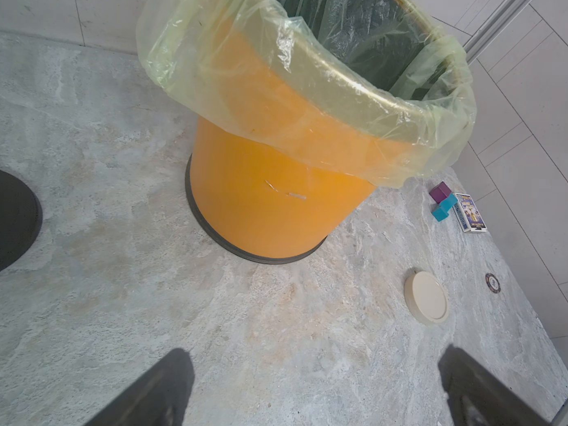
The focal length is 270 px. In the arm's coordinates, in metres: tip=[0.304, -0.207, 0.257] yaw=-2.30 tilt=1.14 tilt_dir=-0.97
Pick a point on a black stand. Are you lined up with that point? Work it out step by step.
Black stand: pixel (2, 212)
Where the gripper would land if lowered straight down: (209, 390)
Error right in the image ~ -0.218 m
Error up in the image ~ 0.128 m
Image right, in the arm's axes = (cos(yaw), sin(yaw)) = (cos(-2.30), sin(-2.30)) = (-0.666, -0.746)
Image up, in the arm's axes = (-sin(yaw), cos(yaw)) = (0.746, -0.666)
Move = error right * image right + error up * image up = -0.218 * (-0.666, -0.746) + 0.128 * (0.746, -0.666) = (0.241, 0.077) m
Target = tip + move = (0.304, -0.207) + (0.241, 0.077) = (0.545, -0.130) m
Length of the move = sqrt(0.241**2 + 0.077**2) = 0.253 m
Lined up (within 0.02 m)? 0.253 >= 0.02, so no
